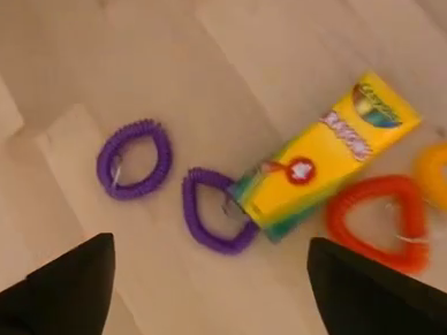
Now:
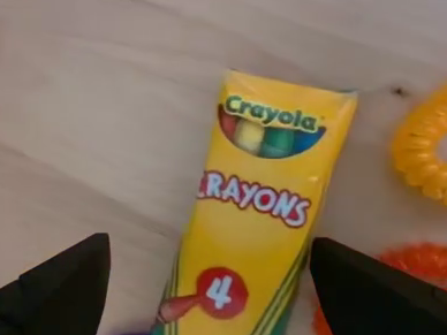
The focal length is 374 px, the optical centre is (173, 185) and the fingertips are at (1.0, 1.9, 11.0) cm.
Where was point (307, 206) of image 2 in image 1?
[369, 154]
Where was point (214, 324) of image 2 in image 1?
[286, 184]
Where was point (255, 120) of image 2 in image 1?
[370, 100]
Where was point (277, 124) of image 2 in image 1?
[379, 109]
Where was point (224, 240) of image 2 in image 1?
[319, 146]
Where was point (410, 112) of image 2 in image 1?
[439, 144]
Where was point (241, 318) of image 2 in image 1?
[302, 187]
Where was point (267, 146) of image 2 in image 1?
[368, 116]
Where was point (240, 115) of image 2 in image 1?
[364, 94]
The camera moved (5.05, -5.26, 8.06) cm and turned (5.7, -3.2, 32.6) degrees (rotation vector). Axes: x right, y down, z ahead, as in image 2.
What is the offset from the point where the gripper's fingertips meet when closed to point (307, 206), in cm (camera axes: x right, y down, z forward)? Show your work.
Same point in image 1: (369, 154)
Lens distortion: small
With the camera's turn undone = (369, 154) rotated by (-5.7, 3.2, -32.6) degrees = (353, 81)
Disparity in y = 81 - 206 = -125 px
Pixels from centre = 81 - 185 = -104 px
Depth = (focal length * move down - pixels from centre * move ahead) / disparity = (374 * (-5.26) - (-104) * 8.06) / (-125) = (-1967.24 - (-838.24)) / (-125) = -1129 / (-125) = 9.0 cm
Right of the camera = (x - centre x) * depth / focal length = (307 - 173) * 9.0 / 374 = 3.2 cm
Down from the camera = (y - centre y) * depth / focal length = (206 - 185) * 9.0 / 374 = 0.5 cm
From the fingertips = (right, down, depth) - fingertips = (3.2, 0.5, 9.0) - (1.0, 1.9, 11.0) = (2.2, -1.4, -2.0) cm
Between the fingers? no
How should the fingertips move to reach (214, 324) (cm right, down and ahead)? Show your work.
Same point in image 1: (286, 184)
Lens distortion: small
With the camera's turn undone = (286, 184) rotated by (-5.7, 3.2, -32.6) degrees = (299, 152)
Disparity in y = 152 - 324 = -172 px
Pixels from centre = 152 - 185 = -33 px
Depth = (focal length * move down - pixels from centre * move ahead) / disparity = (374 * (-5.26) - (-33) * 8.06) / (-172) = (-1967.24 - (-265.98)) / (-172) = -1701.26 / (-172) = 9.9 cm
Right of the camera = (x - centre x) * depth / focal length = (214 - 173) * 9.9 / 374 = 1.1 cm
Down from the camera = (y - centre y) * depth / focal length = (324 - 185) * 9.9 / 374 = 3.7 cm
From the fingertips = (right, down, depth) - fingertips = (1.1, 3.7, 9.9) - (1.0, 1.9, 11.0) = (0.1, 1.8, -1.1) cm
Between the fingers? maybe
